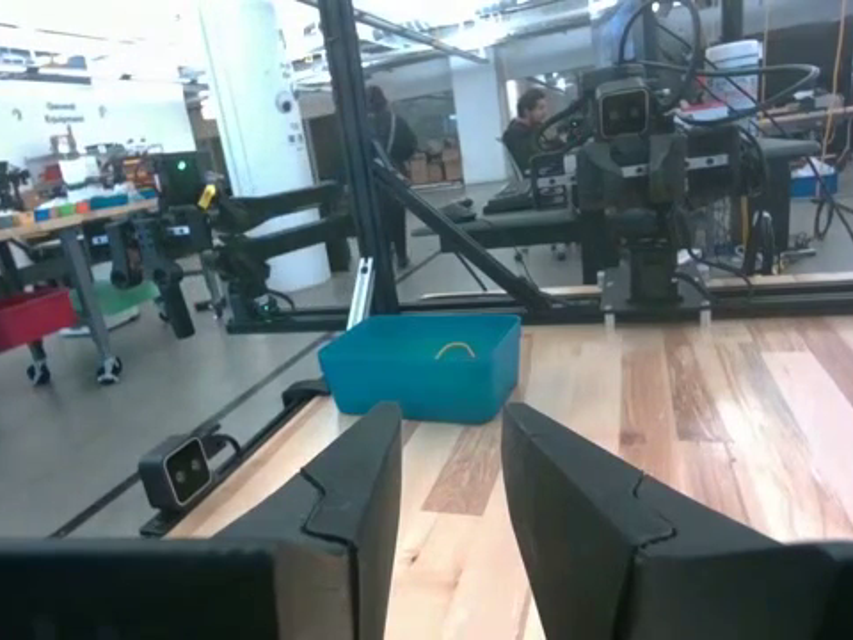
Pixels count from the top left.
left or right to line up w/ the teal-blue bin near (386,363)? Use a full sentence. To bring the tool in line with the teal-blue bin near (386,363), nudge it left.
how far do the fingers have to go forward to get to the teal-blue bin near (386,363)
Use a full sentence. The forward offset of the teal-blue bin near (386,363) from the gripper's fingertips along the tool axis is 39.0 cm.
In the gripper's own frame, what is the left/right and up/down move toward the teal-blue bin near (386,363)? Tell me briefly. You'd move 2.4 cm to the left and 16.6 cm down.
